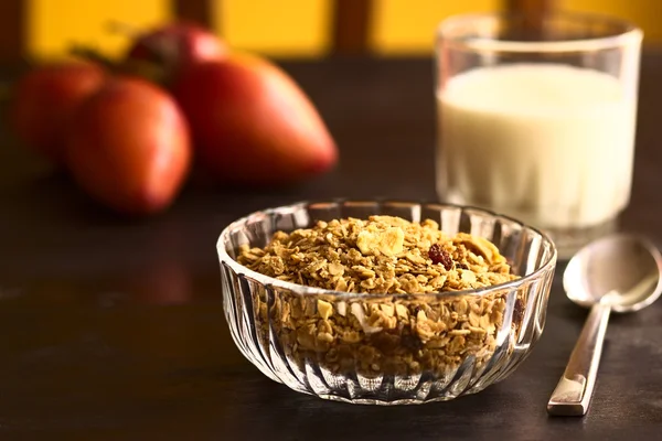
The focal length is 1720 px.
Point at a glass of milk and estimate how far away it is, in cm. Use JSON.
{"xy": [537, 119], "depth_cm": 77.0}
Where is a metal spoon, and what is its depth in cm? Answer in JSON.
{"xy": [602, 293], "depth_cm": 69.6}
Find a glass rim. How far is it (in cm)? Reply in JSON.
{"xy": [378, 296], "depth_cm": 56.9}
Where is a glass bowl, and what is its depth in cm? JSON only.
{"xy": [419, 323], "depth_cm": 57.4}
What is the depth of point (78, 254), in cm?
77.0
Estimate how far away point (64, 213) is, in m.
0.83
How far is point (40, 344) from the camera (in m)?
0.66
